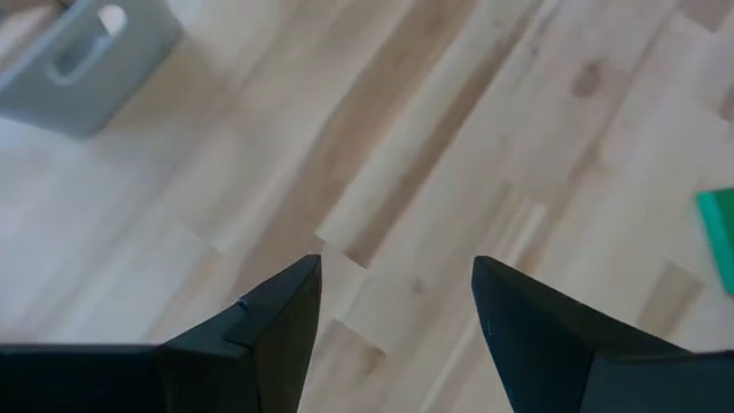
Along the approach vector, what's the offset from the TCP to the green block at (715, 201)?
Around 16.1 cm to go.
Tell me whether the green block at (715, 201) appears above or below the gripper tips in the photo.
In the photo, the green block at (715, 201) is above the gripper tips.
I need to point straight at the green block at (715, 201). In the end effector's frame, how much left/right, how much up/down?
Aligning the claw with the green block at (715, 201) in the gripper's frame takes 24.3 cm to the right and 3.1 cm down.
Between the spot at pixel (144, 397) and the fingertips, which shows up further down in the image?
The spot at pixel (144, 397) is further down in the image.
